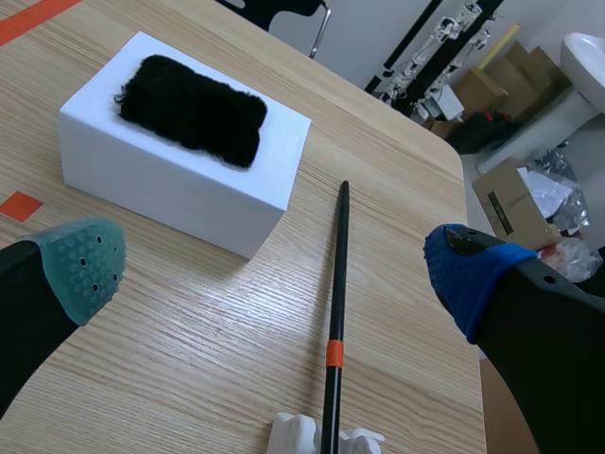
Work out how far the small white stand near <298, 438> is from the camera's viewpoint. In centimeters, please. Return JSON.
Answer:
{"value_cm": 20.5}
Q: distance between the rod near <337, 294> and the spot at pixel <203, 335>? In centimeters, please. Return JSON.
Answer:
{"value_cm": 11.4}
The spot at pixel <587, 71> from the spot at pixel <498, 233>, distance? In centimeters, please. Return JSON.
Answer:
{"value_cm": 84.0}
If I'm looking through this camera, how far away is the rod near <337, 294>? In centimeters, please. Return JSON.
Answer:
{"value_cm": 31.6}
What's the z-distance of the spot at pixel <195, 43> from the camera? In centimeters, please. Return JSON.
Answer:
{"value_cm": 43.5}
